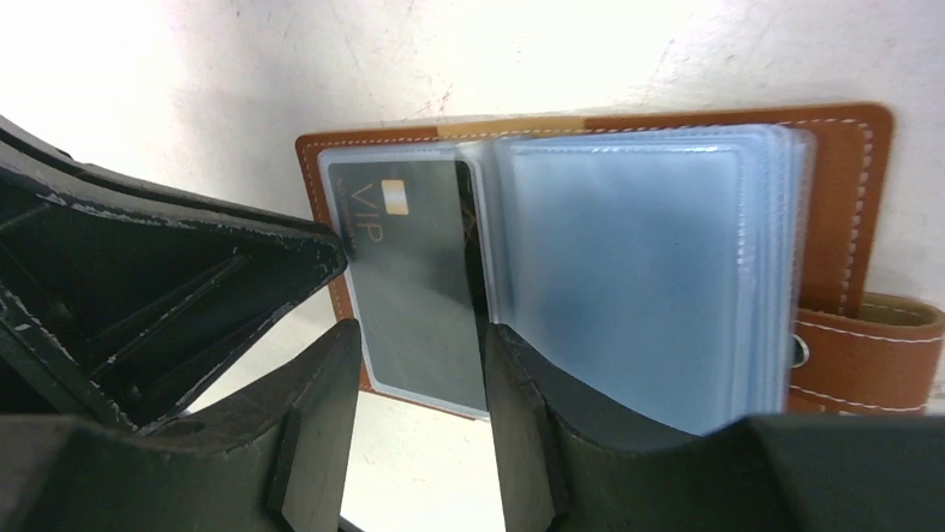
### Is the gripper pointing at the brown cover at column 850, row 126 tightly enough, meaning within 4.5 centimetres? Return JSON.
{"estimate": false}

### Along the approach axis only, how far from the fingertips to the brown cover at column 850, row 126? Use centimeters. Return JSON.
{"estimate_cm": 0.5}

